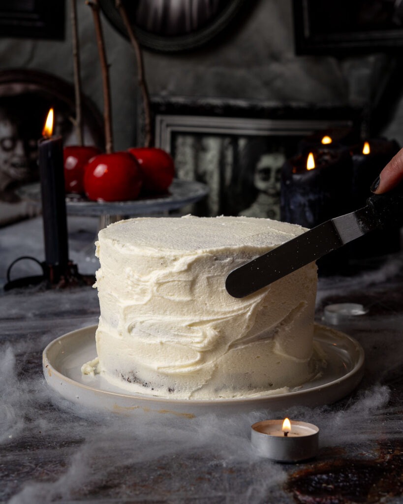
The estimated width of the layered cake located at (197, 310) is 16.4 cm.
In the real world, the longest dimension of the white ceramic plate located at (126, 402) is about 22.9 cm.
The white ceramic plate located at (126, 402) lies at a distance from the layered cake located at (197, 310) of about 8.4 cm.
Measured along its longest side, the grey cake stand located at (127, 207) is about 19.8 cm.
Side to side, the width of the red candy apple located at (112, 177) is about 6.2 cm.
